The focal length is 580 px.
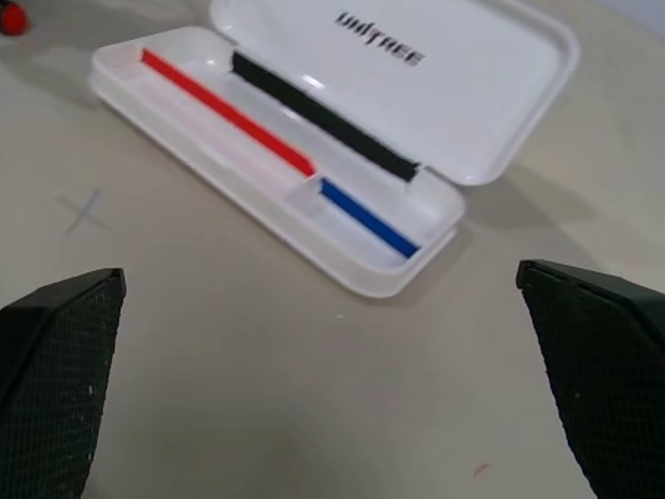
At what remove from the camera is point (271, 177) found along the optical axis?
0.907 ft

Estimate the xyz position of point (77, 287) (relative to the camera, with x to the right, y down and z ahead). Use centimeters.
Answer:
(-3.7, 0.6, 8.1)

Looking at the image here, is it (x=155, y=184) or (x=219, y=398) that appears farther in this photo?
(x=155, y=184)

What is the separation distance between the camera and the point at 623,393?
0.249ft

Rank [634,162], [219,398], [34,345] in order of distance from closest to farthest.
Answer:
[34,345]
[219,398]
[634,162]

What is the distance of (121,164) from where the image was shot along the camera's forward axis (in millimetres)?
258

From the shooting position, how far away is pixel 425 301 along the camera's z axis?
245mm

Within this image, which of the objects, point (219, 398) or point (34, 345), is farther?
point (219, 398)

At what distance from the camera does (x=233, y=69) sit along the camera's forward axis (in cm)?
32.5

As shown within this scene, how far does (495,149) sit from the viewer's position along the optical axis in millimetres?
288

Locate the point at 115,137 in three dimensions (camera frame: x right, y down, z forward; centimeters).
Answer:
(-10.4, -5.4, 26.9)

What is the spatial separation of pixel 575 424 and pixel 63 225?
200mm

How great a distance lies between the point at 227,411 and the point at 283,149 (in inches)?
5.65

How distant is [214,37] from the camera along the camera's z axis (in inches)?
12.95

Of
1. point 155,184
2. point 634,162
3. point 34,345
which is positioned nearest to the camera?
point 34,345

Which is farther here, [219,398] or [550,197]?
[550,197]

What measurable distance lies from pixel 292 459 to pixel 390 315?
77mm

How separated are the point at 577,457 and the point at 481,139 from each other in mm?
221

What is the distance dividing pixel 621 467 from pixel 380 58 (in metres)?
0.253

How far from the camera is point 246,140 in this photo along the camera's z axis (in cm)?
28.8

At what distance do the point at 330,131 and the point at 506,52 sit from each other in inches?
3.65

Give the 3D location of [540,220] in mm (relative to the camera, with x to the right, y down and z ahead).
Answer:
(107, -15, 310)

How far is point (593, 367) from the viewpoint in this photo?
0.270 ft
